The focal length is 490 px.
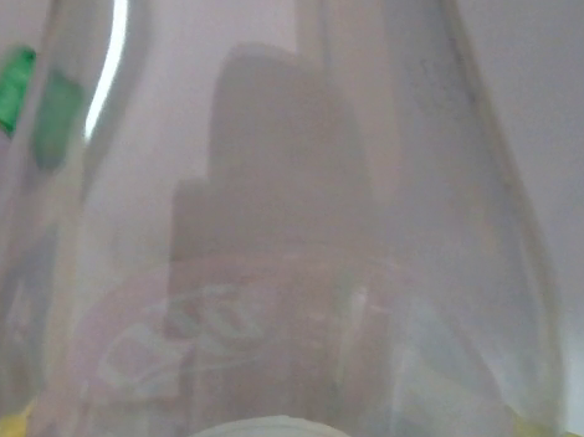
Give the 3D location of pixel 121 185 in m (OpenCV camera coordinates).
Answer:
(-0.125, -0.024, 0.351)

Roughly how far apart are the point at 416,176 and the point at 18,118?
0.33 meters

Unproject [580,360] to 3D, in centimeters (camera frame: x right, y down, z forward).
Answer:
(18.6, 9.2, 32.0)

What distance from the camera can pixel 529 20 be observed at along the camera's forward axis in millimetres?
398

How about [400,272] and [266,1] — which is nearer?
[400,272]

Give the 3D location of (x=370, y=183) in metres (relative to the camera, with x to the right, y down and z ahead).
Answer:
(0.056, -0.025, 0.353)

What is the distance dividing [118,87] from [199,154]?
89mm

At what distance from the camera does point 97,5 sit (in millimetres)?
399

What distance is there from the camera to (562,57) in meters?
0.38

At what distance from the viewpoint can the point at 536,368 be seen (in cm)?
32.0

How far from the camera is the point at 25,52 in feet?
1.43

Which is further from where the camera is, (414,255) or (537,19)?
(537,19)

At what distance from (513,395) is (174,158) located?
0.921 feet

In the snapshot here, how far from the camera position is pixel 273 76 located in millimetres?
374

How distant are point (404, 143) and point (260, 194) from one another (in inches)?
4.37

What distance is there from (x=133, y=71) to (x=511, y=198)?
29.9cm

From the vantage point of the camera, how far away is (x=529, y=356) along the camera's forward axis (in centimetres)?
32.3

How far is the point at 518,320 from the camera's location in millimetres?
330

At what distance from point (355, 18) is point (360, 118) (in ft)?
0.28

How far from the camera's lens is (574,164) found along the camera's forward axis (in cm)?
35.9
